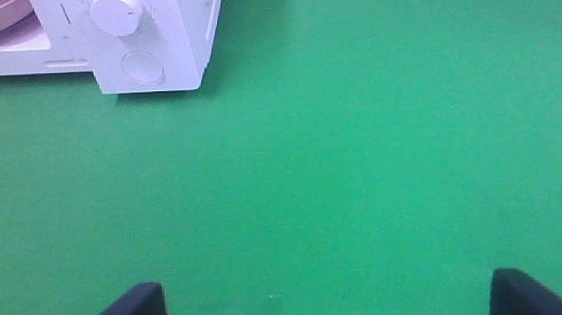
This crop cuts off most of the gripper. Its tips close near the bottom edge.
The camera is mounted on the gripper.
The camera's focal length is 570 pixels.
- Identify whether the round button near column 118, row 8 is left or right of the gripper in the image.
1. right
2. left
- 2
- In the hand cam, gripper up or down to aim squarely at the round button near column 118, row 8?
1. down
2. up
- 2
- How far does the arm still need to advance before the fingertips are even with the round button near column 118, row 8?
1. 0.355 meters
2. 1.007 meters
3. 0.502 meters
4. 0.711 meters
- 1
